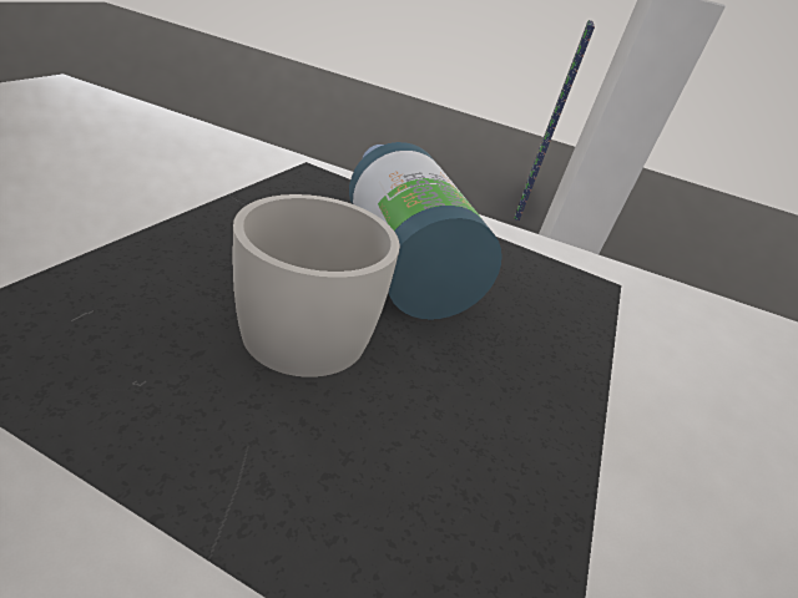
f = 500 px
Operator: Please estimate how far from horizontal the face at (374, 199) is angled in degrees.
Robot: approx. 66 deg
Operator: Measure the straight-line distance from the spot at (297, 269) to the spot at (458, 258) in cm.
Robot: approx. 11 cm
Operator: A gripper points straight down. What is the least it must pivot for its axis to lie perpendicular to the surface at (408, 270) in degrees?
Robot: approx. 90 deg
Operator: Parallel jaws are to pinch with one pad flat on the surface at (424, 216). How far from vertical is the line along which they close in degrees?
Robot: approx. 30 deg
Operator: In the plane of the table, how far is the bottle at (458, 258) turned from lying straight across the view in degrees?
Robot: approx. 74 deg
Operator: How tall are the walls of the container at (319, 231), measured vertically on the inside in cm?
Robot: approx. 6 cm
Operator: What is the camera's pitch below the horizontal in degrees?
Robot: approx. 34 deg
